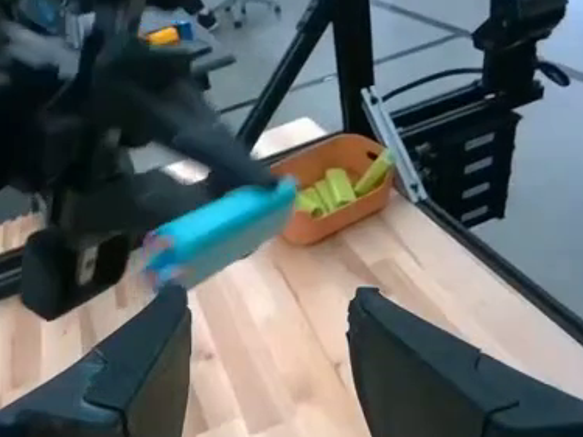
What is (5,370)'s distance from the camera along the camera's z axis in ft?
1.607

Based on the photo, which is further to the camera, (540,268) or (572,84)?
(572,84)

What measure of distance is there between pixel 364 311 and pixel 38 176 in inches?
6.23

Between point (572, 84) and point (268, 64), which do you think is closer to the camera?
point (572, 84)

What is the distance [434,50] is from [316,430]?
2808mm

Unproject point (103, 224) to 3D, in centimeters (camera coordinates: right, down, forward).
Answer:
(-8.0, 0.3, 20.5)

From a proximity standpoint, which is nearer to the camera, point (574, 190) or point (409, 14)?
point (574, 190)

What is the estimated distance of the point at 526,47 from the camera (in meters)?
0.726

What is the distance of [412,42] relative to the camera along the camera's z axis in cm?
302.3

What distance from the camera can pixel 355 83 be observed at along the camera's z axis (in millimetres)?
639

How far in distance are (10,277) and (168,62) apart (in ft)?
1.674

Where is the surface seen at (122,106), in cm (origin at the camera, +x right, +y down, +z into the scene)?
(-6.5, -4.3, 18.5)

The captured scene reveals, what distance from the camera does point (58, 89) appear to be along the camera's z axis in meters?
0.192

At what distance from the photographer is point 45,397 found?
0.192 ft

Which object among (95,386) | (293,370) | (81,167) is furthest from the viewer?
(293,370)

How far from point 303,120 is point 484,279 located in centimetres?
42.6

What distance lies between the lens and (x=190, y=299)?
54.1 cm

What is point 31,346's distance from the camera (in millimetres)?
514

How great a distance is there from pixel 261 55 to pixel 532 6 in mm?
2517

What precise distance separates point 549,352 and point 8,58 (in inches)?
17.36

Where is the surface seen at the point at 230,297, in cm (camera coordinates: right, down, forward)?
(-6.6, 8.5, 53.5)

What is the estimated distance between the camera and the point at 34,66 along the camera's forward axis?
0.185m

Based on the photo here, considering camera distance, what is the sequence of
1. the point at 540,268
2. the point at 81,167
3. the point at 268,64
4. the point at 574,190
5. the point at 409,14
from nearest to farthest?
the point at 81,167
the point at 540,268
the point at 574,190
the point at 268,64
the point at 409,14
